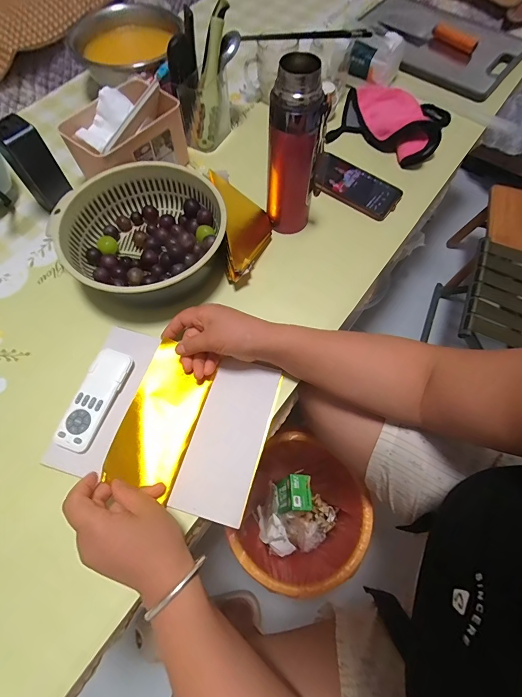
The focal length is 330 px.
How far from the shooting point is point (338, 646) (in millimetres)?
386

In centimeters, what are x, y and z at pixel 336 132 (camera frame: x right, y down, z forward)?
(14.5, -41.5, 64.1)

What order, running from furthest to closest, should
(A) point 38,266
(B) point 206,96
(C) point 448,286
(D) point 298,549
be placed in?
(C) point 448,286
(D) point 298,549
(B) point 206,96
(A) point 38,266

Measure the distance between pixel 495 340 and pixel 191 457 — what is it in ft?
2.255

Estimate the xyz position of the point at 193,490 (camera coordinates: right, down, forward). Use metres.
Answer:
(-0.077, 0.162, 0.379)

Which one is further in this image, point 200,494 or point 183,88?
point 183,88

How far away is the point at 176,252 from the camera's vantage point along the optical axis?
47.6cm

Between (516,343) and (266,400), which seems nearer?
(266,400)

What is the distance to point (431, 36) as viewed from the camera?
73.3cm

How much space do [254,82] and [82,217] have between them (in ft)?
1.487

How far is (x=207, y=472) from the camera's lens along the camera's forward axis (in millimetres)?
391

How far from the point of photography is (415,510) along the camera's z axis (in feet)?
1.520

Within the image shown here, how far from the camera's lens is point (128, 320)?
477 mm

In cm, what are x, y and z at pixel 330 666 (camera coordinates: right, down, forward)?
(7.5, 34.4, 36.0)

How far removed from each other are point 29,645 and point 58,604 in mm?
37

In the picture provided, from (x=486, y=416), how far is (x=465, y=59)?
0.834m

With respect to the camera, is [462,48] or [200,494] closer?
[200,494]

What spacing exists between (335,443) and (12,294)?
0.520 m

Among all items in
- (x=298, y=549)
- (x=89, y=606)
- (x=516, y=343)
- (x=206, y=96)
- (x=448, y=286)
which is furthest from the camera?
(x=448, y=286)

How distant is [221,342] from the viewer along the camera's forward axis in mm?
388

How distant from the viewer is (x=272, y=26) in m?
0.807

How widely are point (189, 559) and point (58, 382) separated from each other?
0.289 m

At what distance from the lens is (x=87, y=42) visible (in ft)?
2.153
